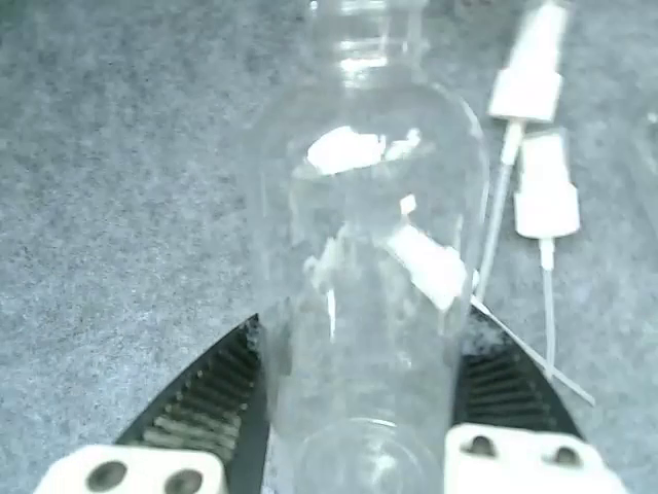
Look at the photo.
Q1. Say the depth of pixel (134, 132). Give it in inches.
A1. 8.0

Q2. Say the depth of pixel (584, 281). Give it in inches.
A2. 8.0

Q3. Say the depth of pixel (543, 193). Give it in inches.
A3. 7.1

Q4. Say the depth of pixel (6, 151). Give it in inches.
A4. 8.4

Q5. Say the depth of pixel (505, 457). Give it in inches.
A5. 2.9

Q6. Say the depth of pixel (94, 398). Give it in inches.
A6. 9.9

